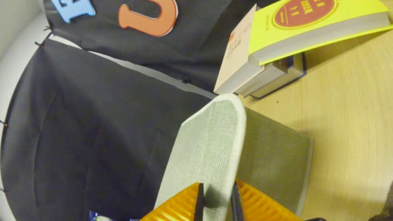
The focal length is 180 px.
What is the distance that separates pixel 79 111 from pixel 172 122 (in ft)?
2.127

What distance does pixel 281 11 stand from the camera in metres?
0.296

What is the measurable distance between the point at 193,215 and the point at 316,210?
199 millimetres

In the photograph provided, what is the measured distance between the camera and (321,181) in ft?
0.613

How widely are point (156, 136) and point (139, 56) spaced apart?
55.9 centimetres

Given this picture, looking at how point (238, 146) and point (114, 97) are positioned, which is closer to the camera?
point (238, 146)

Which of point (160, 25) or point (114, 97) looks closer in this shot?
point (160, 25)

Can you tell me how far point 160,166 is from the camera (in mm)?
1047

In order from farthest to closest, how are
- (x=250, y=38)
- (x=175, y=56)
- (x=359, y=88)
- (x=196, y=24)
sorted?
(x=175, y=56)
(x=196, y=24)
(x=250, y=38)
(x=359, y=88)

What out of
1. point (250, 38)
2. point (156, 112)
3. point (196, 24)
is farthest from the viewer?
point (156, 112)

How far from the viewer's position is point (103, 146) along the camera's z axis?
1.031 m

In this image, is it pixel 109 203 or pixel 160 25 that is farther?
pixel 109 203

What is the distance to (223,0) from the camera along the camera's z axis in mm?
521

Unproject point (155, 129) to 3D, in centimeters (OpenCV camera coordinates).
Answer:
(-24.1, 12.3, 103.8)

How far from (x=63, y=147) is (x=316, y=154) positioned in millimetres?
1300

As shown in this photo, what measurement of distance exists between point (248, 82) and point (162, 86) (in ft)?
2.380

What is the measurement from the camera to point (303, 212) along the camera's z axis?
7.30 inches

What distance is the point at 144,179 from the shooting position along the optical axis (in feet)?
3.439

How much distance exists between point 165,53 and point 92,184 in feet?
3.438

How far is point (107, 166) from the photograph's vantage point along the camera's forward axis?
3.345ft

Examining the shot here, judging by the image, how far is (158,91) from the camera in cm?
103.4

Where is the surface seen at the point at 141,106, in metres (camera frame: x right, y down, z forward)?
(-0.327, -0.025, 1.035)

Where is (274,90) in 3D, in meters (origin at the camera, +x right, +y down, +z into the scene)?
(0.185, -0.056, 0.402)
